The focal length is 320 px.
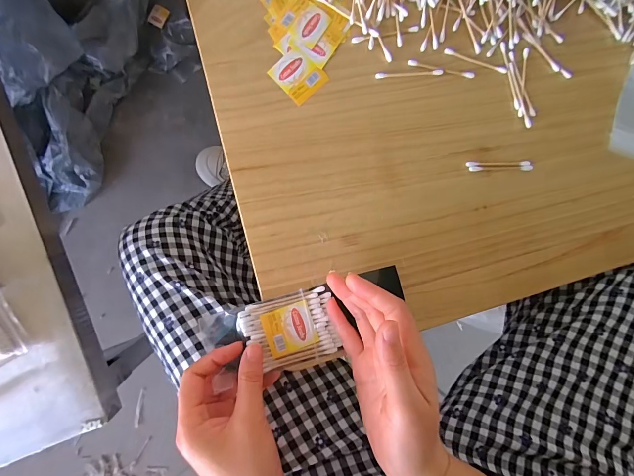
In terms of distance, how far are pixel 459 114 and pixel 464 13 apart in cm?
10.4

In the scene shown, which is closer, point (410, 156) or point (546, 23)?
point (410, 156)

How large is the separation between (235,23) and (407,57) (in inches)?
6.61

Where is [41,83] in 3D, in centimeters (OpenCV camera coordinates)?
(-55.1, -31.0, 63.2)

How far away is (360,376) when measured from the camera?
26.0 cm

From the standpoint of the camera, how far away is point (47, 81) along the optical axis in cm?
63.8

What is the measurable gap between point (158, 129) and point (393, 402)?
31.26 inches

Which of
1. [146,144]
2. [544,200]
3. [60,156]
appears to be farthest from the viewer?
[146,144]

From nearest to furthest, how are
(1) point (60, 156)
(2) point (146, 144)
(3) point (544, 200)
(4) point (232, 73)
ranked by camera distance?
(4) point (232, 73), (3) point (544, 200), (1) point (60, 156), (2) point (146, 144)

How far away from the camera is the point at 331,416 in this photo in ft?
0.996

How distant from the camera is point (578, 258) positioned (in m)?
0.348

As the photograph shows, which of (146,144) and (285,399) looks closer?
(285,399)

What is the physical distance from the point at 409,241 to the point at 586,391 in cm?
24.0

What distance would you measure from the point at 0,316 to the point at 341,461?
1.123 feet

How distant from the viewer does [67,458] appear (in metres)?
0.708

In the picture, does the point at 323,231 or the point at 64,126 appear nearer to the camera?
the point at 323,231

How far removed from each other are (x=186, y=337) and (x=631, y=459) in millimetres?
439

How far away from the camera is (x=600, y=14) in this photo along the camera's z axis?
366 mm

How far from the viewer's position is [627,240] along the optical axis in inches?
14.24

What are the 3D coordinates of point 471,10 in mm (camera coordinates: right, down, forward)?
(159, -235, 326)

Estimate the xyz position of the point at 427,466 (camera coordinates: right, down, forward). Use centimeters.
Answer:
(7.1, 14.8, 20.4)

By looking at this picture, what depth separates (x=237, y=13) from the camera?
290mm

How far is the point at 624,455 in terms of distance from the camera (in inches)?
11.72
